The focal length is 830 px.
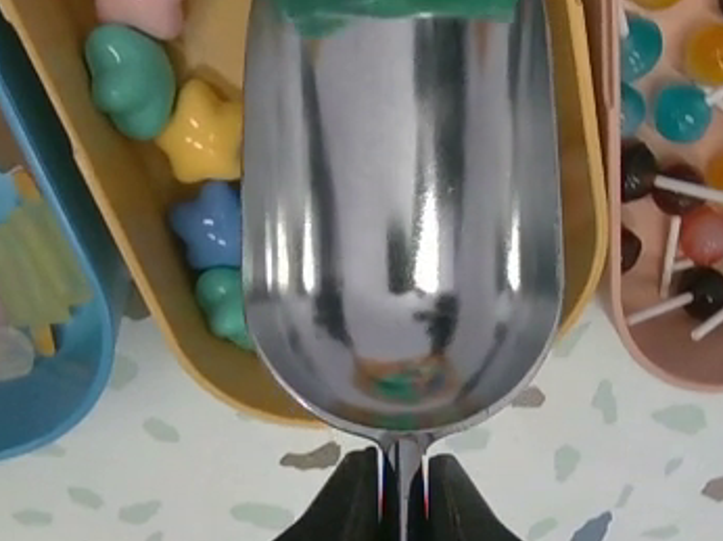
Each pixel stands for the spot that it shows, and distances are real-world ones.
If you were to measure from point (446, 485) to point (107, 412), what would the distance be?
154 mm

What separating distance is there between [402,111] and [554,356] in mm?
122

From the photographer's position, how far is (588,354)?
251 millimetres

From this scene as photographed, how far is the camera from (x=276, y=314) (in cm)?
14.6

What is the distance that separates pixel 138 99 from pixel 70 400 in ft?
0.238

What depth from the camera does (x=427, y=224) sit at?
5.98 inches

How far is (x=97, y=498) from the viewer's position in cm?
25.7

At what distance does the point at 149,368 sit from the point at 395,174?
0.387 feet

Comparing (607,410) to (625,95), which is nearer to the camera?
(625,95)

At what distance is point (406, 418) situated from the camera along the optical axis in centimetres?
13.3

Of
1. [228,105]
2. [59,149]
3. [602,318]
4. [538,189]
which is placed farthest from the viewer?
[602,318]

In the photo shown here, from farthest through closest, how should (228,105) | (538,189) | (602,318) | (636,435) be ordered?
(636,435) → (602,318) → (228,105) → (538,189)

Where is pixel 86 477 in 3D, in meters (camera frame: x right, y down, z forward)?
(-0.085, 0.064, 0.253)

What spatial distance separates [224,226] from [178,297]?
21 mm

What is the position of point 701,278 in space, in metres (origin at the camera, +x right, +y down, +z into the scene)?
(0.095, 0.002, 0.226)

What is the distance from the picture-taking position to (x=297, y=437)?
0.255 metres

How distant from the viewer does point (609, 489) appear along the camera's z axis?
0.278 meters

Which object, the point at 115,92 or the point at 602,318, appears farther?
the point at 602,318

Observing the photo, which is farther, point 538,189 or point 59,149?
point 59,149

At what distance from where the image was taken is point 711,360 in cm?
21.3

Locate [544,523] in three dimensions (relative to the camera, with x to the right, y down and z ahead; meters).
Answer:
(0.065, 0.090, 0.282)

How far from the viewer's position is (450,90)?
154mm

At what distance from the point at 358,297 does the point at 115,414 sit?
127mm
